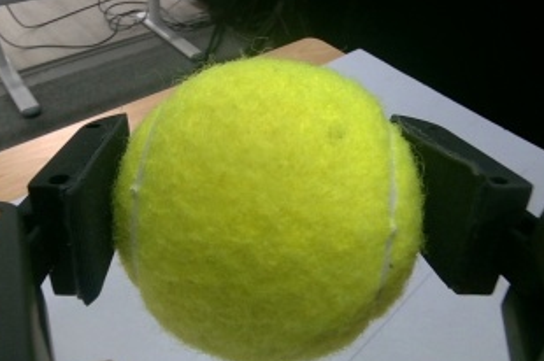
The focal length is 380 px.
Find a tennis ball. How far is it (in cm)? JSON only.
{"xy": [267, 193], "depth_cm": 7.2}
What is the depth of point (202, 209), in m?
0.073
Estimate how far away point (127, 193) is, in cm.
8.5
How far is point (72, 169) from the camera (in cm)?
8.2
